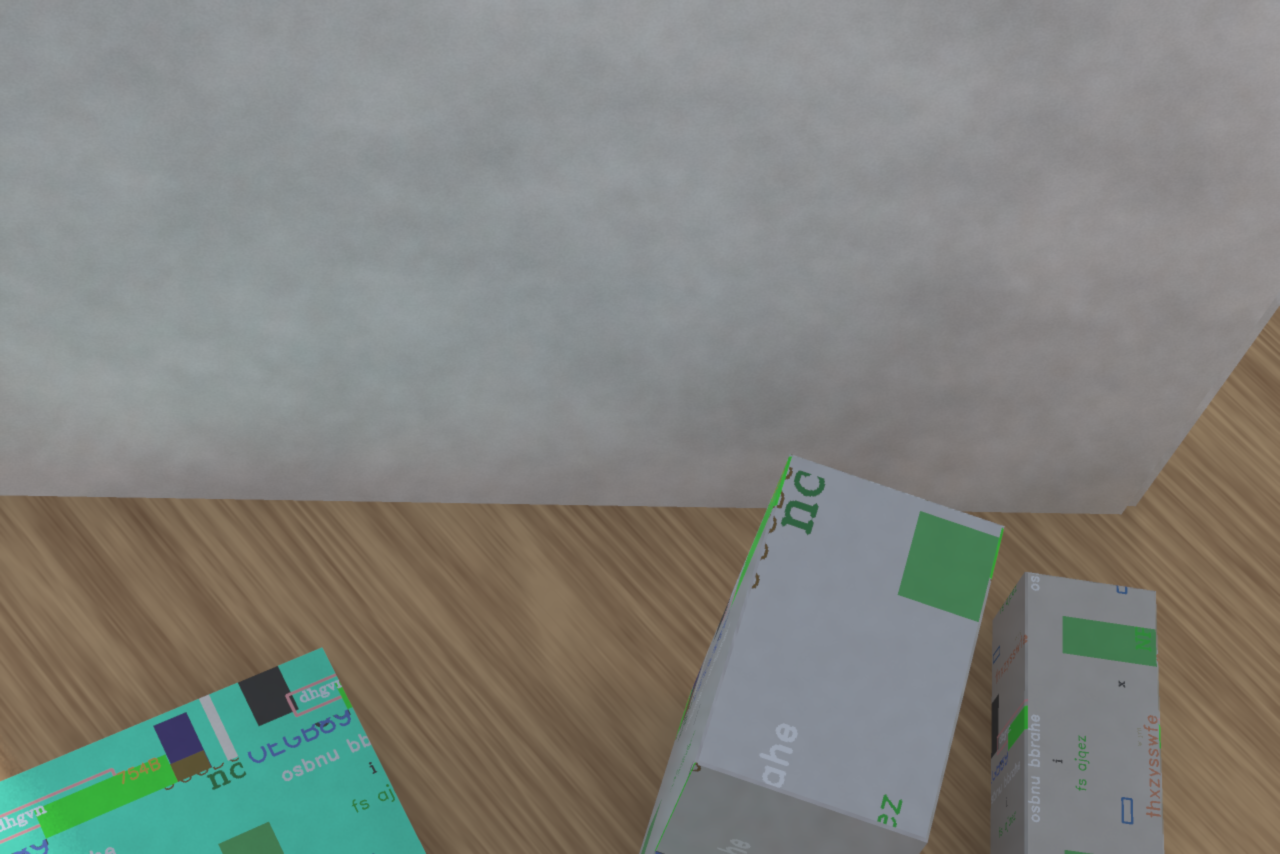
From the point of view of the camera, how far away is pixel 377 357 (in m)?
0.712

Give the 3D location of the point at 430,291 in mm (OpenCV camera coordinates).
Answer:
(-64, -41, 681)

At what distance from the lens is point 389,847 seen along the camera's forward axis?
71.7 cm

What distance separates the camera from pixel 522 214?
2.128 feet

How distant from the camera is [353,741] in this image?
733mm

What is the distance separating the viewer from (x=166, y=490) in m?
0.781

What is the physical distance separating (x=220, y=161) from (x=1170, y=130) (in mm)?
265

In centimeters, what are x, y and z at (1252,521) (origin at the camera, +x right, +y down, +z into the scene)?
(23.1, 3.6, 84.6)

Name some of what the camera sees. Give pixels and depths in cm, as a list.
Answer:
- box (830, 676): 59.4 cm

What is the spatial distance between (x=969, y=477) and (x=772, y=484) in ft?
0.234

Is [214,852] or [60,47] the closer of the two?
[60,47]

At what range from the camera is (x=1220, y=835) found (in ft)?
2.558

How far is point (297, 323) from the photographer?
69.2 cm

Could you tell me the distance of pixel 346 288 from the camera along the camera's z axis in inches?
26.65

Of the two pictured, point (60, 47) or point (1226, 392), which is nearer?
point (60, 47)

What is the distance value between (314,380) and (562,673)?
0.137 meters

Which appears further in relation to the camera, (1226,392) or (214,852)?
(1226,392)

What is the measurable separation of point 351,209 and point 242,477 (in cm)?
16.5
